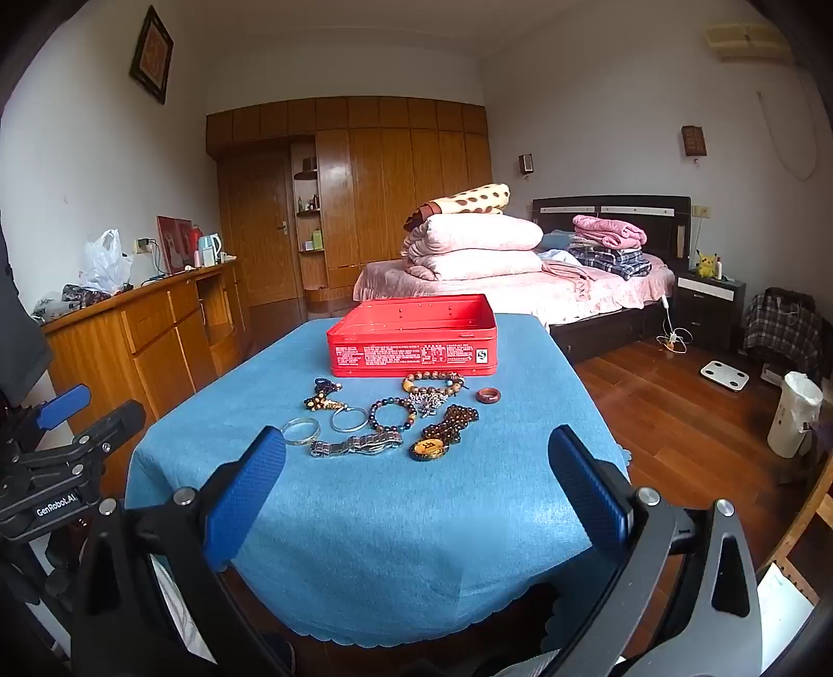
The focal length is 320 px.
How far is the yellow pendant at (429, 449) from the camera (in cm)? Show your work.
Physical size ≈ 3.3 cm
Edges: (411, 449), (446, 449)
Apparent size = 446 - 411 = 35 px
Depth = focal length × physical size / apparent size = 320 × 3.3 / 35 = 30.2 cm
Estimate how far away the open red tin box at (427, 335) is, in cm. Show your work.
Physical size ≈ 23.9 cm
Edges: (327, 337), (497, 334)
Apparent size = √((497 - 327)² + (337 - 334)²) = 170 px
Depth = focal length × physical size / apparent size = 320 × 23.9 / 170 = 45.0 cm
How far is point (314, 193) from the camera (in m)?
3.429
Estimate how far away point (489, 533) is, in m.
0.213
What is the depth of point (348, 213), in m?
3.434
